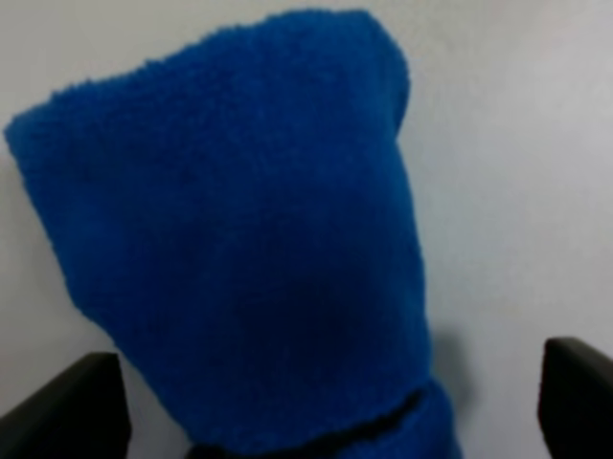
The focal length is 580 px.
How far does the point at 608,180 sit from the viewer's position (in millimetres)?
124

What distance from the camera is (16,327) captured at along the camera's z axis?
0.392 feet

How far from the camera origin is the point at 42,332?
12.0 cm
